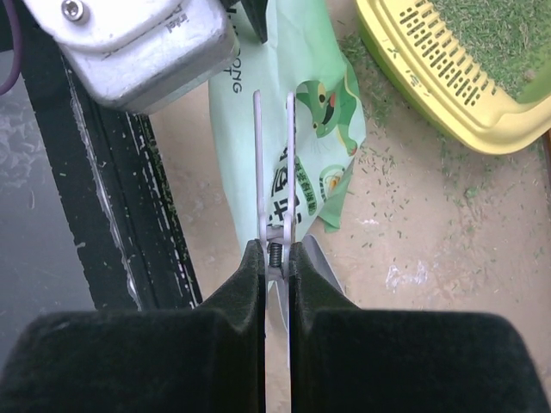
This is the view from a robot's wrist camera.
### I'm trying to figure out if the spot at column 411, row 71 or the spot at column 458, row 185 is closer to the camera. Which?
The spot at column 411, row 71

### Which of the spot at column 394, row 69 and the spot at column 223, row 35 is the camera farther from?
The spot at column 394, row 69

### In three-dimensional space, how far apart are the spot at column 411, row 71 and the spot at column 458, row 185? Report lengths in millimeters.
About 181 mm

### distance camera the spot at column 182, row 209
Report lengths in millimeters.
About 415 mm

